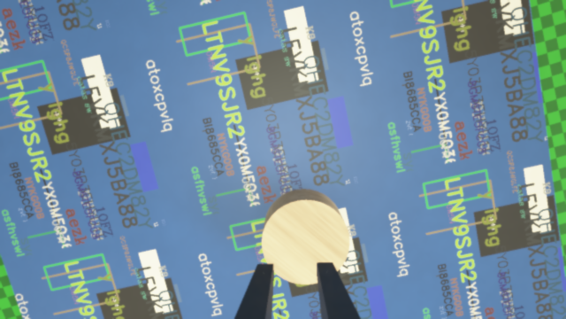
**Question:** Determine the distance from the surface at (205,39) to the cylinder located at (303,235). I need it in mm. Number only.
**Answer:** 155

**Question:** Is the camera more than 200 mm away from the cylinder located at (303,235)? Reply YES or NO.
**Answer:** YES

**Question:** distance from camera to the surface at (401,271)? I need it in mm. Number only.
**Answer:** 314

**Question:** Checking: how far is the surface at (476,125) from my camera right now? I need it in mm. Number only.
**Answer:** 297

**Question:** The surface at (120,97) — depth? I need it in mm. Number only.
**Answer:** 295

